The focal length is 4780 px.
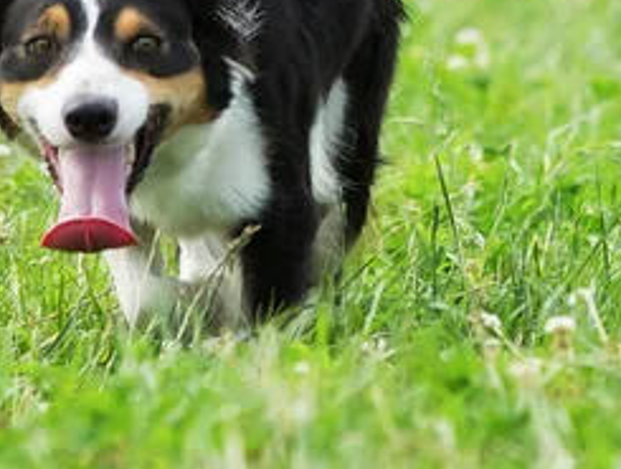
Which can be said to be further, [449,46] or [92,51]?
[449,46]

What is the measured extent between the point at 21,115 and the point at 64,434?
4.95ft

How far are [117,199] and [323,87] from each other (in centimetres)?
160

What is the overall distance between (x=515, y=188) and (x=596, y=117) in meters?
1.85

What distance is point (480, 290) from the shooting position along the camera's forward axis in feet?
33.5

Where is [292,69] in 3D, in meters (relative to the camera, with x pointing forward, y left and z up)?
(10.20, 0.04, 0.35)

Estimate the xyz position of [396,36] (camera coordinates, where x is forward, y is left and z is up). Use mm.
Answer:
(12165, -220, 504)

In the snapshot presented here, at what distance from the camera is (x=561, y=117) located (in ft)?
45.3

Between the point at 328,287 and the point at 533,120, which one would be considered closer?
the point at 328,287

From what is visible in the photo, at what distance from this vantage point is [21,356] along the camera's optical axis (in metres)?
10.2

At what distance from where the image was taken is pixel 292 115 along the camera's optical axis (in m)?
10.2

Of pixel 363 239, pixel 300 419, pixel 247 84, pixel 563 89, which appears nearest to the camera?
pixel 300 419

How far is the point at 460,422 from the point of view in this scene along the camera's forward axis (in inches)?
325

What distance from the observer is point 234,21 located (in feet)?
32.1

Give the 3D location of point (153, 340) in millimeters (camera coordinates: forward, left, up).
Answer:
(10124, 333, -225)

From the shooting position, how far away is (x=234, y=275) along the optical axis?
10.3 meters

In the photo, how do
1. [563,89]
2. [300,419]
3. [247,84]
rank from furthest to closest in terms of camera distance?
[563,89] > [247,84] > [300,419]

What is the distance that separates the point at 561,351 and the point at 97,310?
173 cm

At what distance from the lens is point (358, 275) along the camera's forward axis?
34.8 feet

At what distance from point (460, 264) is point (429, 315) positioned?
30 cm

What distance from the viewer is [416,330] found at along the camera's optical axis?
9.83 m

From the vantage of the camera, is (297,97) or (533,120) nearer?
(297,97)

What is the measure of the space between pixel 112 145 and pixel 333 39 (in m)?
1.75
